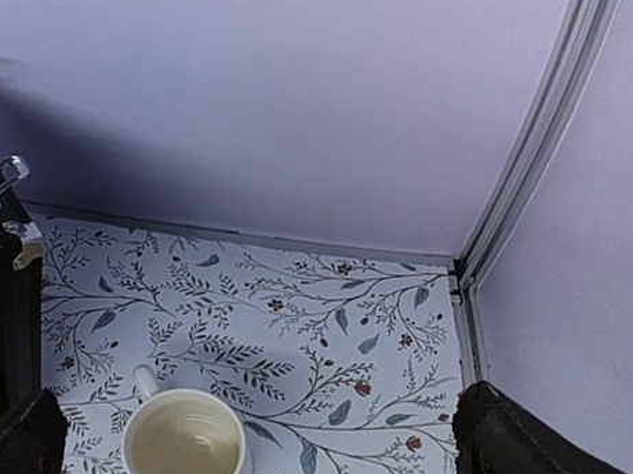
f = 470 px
The cream mug lies roughly 321 millimeters from the fingertips.
